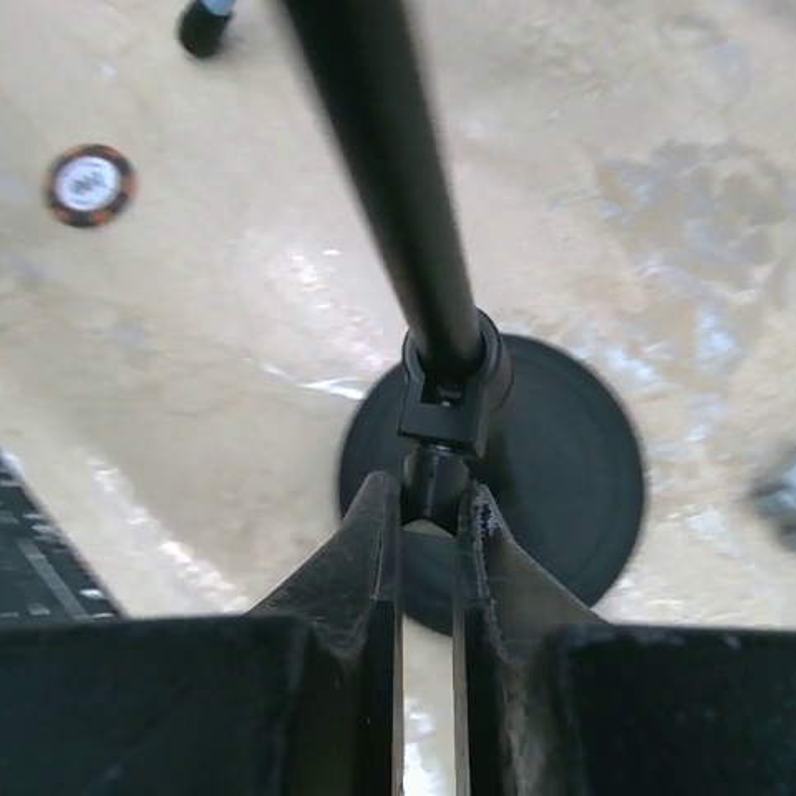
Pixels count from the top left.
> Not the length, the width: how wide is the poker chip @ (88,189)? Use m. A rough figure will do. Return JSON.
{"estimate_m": 0.04}
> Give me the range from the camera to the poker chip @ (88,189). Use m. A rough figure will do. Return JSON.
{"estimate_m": 0.31}
